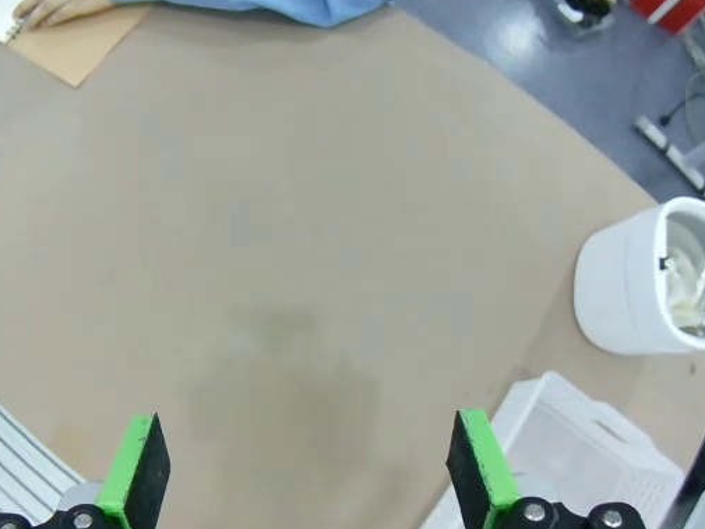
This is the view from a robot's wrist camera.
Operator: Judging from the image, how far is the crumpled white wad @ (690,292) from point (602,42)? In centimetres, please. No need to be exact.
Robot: 166 centimetres
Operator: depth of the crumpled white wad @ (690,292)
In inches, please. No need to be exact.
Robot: 16 inches
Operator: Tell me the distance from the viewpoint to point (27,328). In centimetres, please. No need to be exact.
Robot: 42 centimetres
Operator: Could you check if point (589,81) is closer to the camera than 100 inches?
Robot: yes
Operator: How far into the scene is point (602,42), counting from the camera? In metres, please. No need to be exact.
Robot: 1.66 metres
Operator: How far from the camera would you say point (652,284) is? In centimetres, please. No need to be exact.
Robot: 37 centimetres
